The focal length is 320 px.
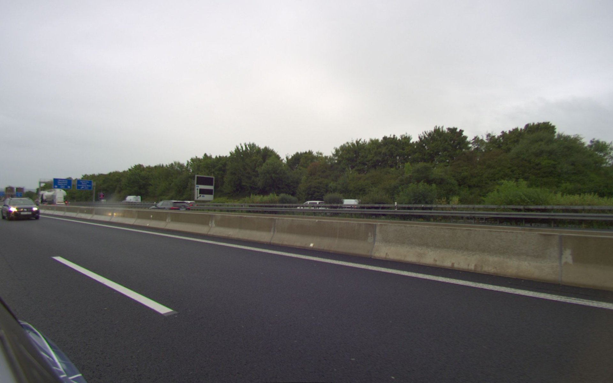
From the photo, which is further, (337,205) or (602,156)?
(602,156)

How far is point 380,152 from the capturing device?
54.7 metres

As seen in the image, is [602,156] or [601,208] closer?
[601,208]

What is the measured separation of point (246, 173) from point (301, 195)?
58.9 ft

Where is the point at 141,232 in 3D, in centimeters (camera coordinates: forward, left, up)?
(1374, 689, -176)

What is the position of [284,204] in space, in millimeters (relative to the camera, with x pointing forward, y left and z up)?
(33015, 1777, -1382)

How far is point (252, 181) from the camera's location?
6835cm

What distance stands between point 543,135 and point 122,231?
4783cm

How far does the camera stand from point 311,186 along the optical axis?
5635cm

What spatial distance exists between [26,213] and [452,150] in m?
50.1

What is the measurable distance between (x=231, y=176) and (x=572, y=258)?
2816 inches

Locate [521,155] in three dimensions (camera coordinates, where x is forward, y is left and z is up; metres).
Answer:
(40.20, -27.77, 4.27)

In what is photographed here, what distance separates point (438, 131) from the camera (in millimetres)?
49272

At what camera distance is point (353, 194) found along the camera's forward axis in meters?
50.9

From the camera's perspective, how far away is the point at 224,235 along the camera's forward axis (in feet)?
37.6

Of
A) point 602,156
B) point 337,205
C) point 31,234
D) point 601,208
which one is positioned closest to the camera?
point 31,234

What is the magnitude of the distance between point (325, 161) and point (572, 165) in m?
37.3

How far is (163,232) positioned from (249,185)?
59.4 metres

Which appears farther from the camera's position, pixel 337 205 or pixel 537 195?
pixel 337 205

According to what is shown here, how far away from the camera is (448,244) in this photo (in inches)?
259

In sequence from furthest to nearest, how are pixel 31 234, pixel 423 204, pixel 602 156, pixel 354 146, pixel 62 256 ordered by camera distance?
pixel 354 146 → pixel 602 156 → pixel 423 204 → pixel 31 234 → pixel 62 256

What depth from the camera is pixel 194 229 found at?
12.8 m

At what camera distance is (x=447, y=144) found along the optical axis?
1904 inches
